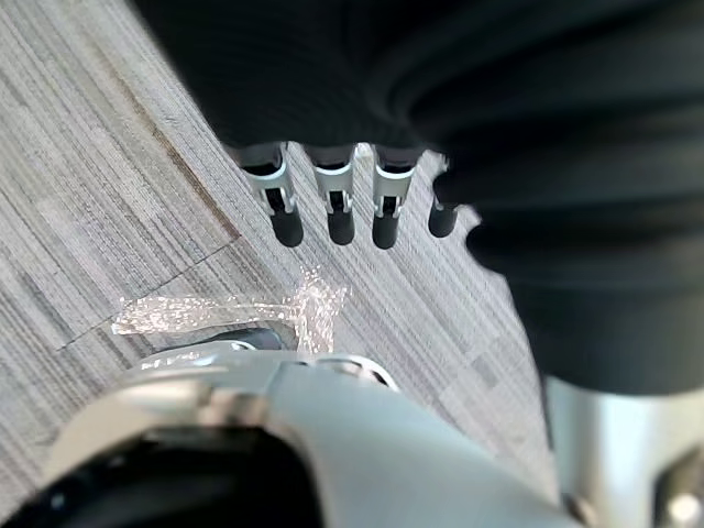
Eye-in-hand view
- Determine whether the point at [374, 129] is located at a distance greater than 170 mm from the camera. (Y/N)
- N
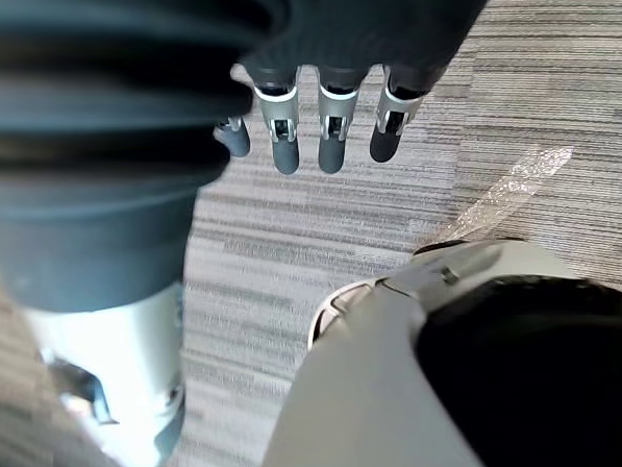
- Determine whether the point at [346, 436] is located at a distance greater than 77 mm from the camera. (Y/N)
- Y
